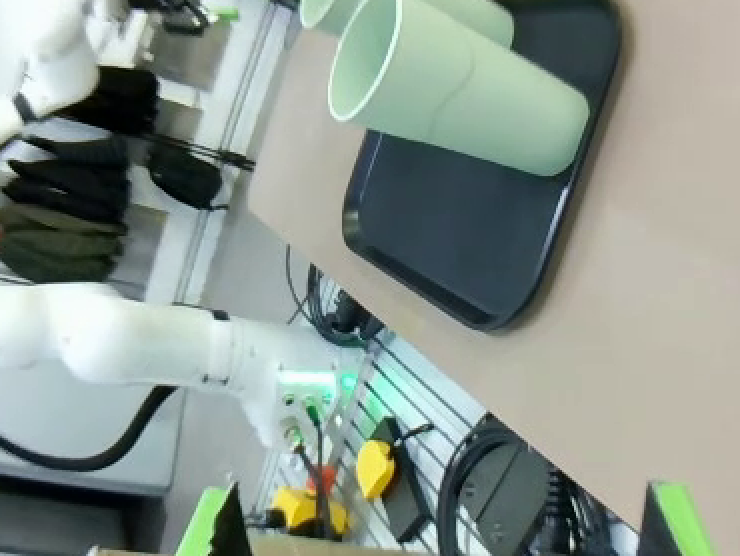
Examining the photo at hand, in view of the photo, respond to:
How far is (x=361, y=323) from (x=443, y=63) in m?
0.616

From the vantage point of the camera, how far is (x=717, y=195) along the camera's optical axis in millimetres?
359

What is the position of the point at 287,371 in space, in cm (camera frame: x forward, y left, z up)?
(97.6, 11.3, -12.5)

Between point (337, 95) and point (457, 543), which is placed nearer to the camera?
point (337, 95)

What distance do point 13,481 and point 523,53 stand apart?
5.019 m

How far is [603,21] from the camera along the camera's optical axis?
46.7 centimetres

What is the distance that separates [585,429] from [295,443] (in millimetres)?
621

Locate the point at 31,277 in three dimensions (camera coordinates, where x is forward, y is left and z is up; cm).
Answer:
(385.6, 194.4, 1.6)

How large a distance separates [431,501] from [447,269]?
0.324 metres

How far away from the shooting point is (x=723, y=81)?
36.7 centimetres

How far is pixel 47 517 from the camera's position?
4.559 meters

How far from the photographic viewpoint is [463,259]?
0.561m

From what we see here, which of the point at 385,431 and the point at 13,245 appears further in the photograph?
the point at 13,245

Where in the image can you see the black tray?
(483,181)

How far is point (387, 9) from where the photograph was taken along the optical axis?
0.422 m

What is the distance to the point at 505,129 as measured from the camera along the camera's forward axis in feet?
1.439

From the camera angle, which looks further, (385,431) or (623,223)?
(385,431)

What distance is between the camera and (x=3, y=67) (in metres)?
3.731
